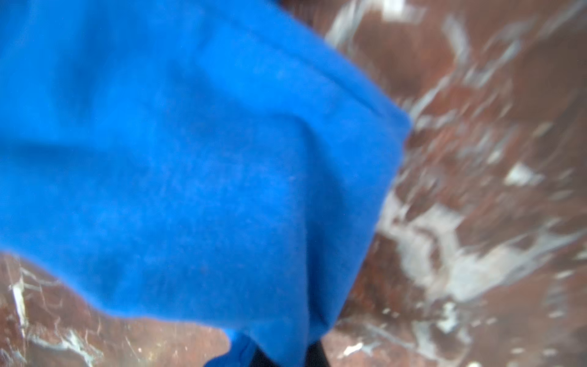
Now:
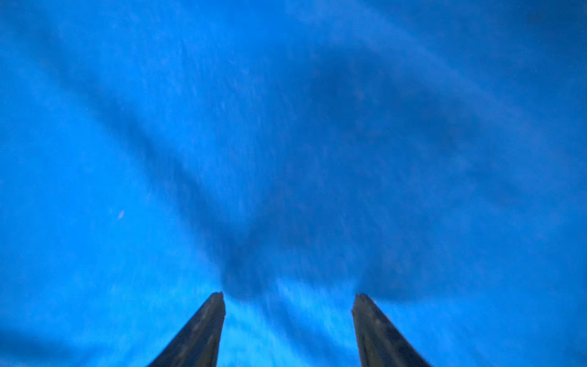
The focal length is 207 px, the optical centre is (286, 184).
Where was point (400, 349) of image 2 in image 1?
on the gripper
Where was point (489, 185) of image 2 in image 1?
out of view
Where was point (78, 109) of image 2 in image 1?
out of view
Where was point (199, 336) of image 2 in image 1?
on the gripper
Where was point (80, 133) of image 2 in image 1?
out of view
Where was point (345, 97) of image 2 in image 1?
out of view
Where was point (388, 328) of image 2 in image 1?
on the gripper
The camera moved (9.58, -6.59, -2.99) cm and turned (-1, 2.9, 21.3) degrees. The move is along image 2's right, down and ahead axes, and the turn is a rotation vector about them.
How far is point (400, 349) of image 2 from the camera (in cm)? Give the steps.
Match in image 1: it moves with the camera, so can't triangulate
Depth by eye ≈ 6.2 cm
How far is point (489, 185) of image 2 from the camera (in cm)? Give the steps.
Match in image 1: out of view, so can't triangulate
Depth by eye ≈ 8.5 cm
